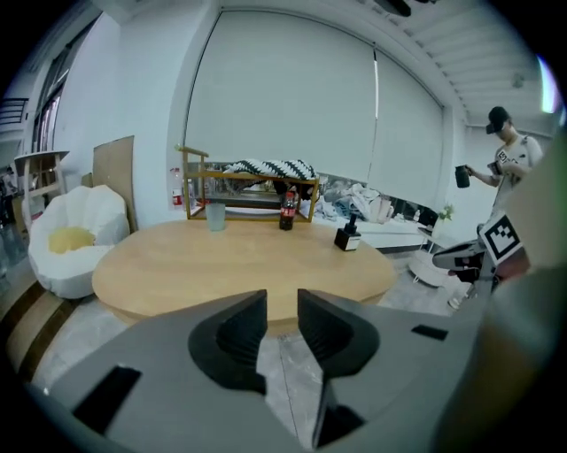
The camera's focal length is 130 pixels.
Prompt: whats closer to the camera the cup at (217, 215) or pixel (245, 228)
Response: cup at (217, 215)

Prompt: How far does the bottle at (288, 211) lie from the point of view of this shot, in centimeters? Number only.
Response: 54.9

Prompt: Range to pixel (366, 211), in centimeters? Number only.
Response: 111.0

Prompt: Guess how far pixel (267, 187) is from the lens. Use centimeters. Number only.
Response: 101.1

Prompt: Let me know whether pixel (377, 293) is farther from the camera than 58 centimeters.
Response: no

